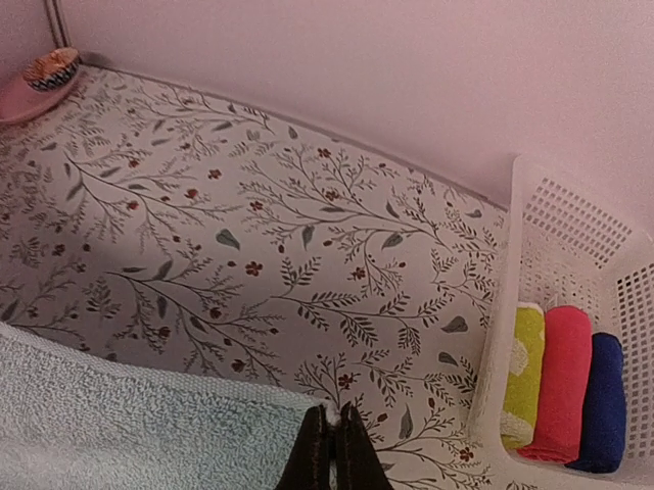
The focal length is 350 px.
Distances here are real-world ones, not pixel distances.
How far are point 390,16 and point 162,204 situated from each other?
1.109 feet

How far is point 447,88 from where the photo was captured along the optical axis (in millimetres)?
373

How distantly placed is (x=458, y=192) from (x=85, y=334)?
1.566 feet

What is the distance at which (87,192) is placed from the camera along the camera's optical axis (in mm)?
365

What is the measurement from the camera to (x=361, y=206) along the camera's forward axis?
0.411m

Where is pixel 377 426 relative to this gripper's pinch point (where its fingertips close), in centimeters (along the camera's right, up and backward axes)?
(4.2, -10.9, -18.2)

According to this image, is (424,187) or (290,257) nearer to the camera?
(290,257)

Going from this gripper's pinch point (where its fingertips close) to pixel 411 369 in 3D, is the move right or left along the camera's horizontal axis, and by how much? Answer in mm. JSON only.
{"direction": "right", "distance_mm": 77}

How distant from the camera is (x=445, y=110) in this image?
39.8 centimetres

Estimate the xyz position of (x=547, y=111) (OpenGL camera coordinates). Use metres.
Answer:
(0.257, 0.154, -0.335)

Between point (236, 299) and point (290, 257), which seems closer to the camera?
point (236, 299)

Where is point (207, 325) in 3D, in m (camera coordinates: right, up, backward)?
(-0.112, -0.077, -0.305)

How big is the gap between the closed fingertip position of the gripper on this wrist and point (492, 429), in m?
0.157

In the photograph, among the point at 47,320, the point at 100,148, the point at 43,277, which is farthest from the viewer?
the point at 100,148

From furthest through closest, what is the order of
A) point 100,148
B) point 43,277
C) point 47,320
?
1. point 100,148
2. point 43,277
3. point 47,320

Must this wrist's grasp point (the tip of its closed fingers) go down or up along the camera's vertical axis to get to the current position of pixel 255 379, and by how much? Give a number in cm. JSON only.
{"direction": "down", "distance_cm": 6.7}

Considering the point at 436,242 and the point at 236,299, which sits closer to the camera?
the point at 236,299

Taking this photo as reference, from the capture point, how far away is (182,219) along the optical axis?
36.4 cm

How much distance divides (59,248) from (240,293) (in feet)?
0.746

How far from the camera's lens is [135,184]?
1.253 ft

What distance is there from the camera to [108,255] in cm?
32.4

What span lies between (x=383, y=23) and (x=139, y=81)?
1.415 ft

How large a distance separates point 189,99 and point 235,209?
0.801ft

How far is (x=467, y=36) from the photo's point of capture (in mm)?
314

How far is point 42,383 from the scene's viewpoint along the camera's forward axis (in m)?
0.159

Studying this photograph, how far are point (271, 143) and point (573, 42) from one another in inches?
15.44

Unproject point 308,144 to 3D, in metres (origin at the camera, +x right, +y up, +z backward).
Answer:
(-0.028, 0.133, -0.460)
